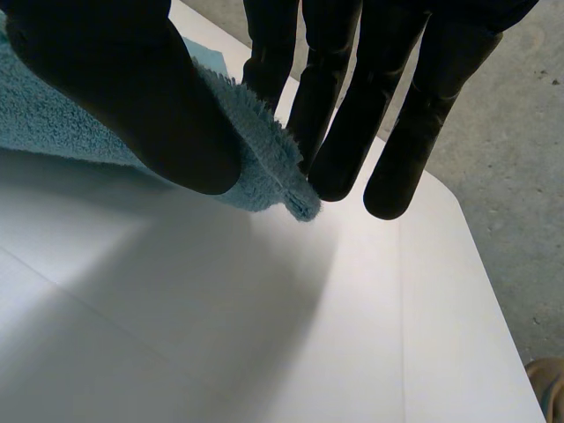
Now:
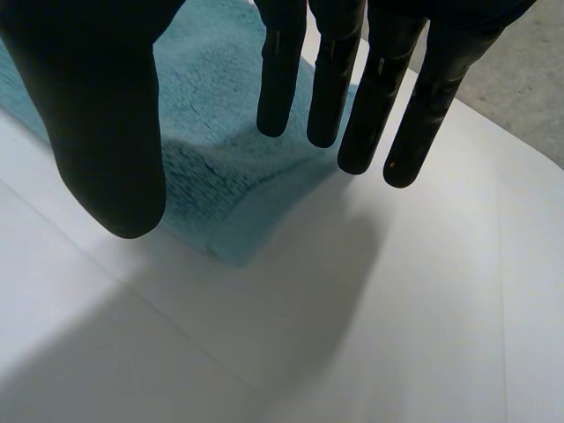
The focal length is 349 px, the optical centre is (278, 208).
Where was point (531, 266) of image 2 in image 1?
[424, 271]
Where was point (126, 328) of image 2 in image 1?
[94, 344]
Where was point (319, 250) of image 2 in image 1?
[254, 267]
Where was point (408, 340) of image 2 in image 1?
[329, 336]
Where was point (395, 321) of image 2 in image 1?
[318, 322]
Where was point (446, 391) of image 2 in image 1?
[359, 374]
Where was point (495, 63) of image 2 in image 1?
[394, 99]
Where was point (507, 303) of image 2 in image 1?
[405, 302]
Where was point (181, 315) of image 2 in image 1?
[141, 329]
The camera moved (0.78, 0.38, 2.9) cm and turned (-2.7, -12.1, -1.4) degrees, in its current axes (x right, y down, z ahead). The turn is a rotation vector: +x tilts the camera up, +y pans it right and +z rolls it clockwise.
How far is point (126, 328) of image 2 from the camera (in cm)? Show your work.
Match in image 1: (94, 344)
Lens distortion: small
With the camera's turn undone = (94, 344) rotated by (2.7, 12.1, 1.4) degrees = (179, 312)
Parallax in x = 179 - 126 = 53 px
Pixels from centre = 179 - 278 = -99 px
Depth = (focal length · move right - pixels from centre · move ahead) / parallax = (349 · 0.78 - (-99) · 2.9) / 53 = (272.22 - (-287.1)) / 53 = 559.32 / 53 = 10.6 cm
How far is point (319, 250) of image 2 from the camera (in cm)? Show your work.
Match in image 1: (254, 267)
Lens distortion: small
With the camera's turn undone = (254, 267) rotated by (2.7, 12.1, 1.4) degrees = (327, 251)
Parallax in x = 327 - 319 = 8 px, too small to triangulate
Depth ≈ 16.5 cm
